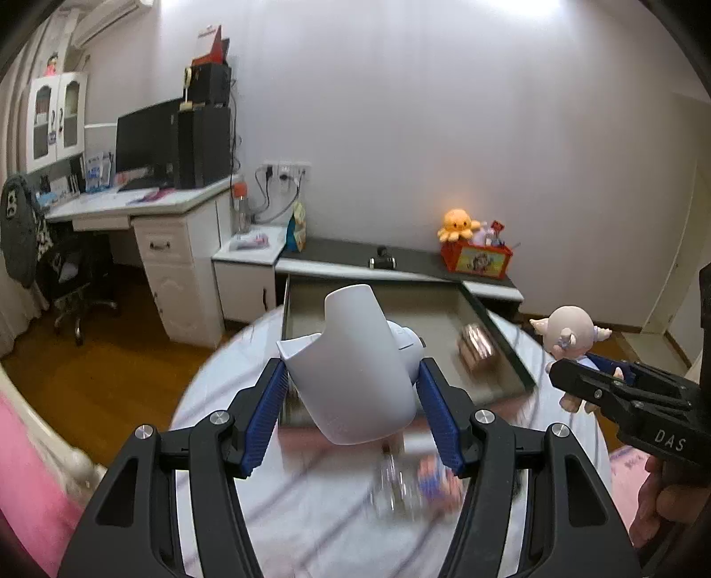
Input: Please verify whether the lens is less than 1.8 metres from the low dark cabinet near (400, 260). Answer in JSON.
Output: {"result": true}
